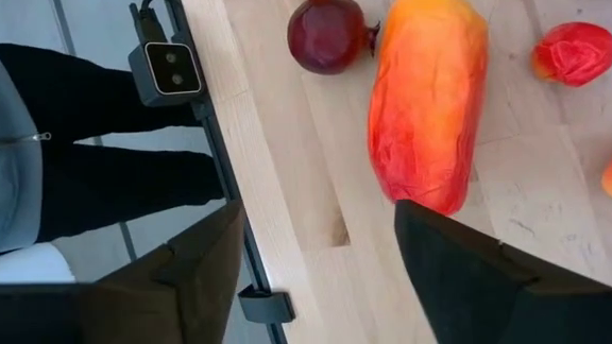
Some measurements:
<question>If the dark red ball located at (328,34) were pushed straight away from the long orange-red fruit located at (427,100), which way would it move from the camera's view, right or left?</question>
<answer>left</answer>
<question>Cropping slivers off the image's lower edge, which object is lost sooner, the dark red ball located at (328,34) or the long orange-red fruit located at (427,100)?</question>
<answer>the long orange-red fruit</answer>
<question>From the viewpoint of someone facing the lens, which side is the dark red ball located at (328,34) on when compared to the long orange-red fruit located at (427,100), left or right?</question>
<answer>right</answer>
